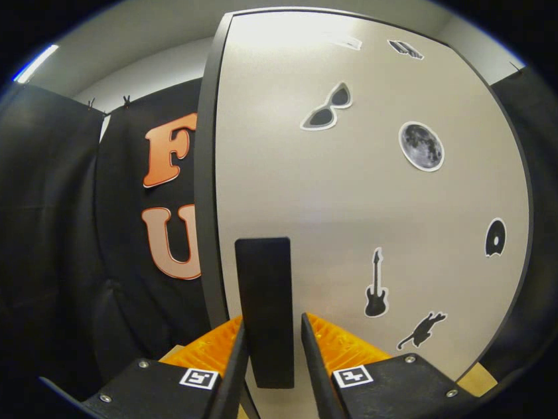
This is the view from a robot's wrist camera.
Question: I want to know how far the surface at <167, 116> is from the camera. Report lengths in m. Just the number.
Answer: 0.754

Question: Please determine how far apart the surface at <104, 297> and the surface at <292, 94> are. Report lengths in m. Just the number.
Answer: 1.076

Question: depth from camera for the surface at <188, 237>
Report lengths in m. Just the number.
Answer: 0.692

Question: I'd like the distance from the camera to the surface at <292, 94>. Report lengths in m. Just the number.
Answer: 0.158

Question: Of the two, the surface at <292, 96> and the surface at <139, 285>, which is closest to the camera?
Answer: surface at <292, 96>

